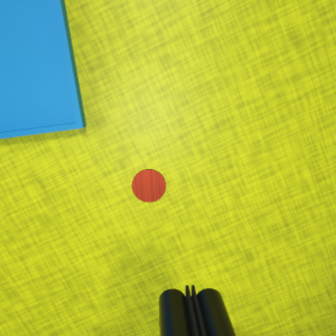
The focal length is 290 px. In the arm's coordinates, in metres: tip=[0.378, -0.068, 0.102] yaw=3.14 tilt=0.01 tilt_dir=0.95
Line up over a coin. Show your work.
Coin: pixel (148, 185)
Spot straight below the gripper: (165, 173)
Gap right in the picture ≈ -0.012 m
Gap up in the picture ≈ -0.008 m
Picture right, in the arm's axes = (cos(yaw), sin(yaw)) = (cos(3.14), sin(3.14)) = (-1.000, 0.002)
Picture up, in the arm's axes = (-sin(yaw), cos(yaw)) = (-0.002, -1.000)
Move = gap right × picture right + gap up × picture up = -0.012 × (-1.000, 0.002) + (-0.008) × (-0.002, -1.000) = (0.012, 0.008) m
Goal = tip + move = (0.378, -0.068) + (0.012, 0.008) = (0.390, -0.060) m
Distance to move = √(0.012² + 0.008²) = 0.014 m
Lined up before the move (within 0.02 m)? 0.014 < 0.02, so yes
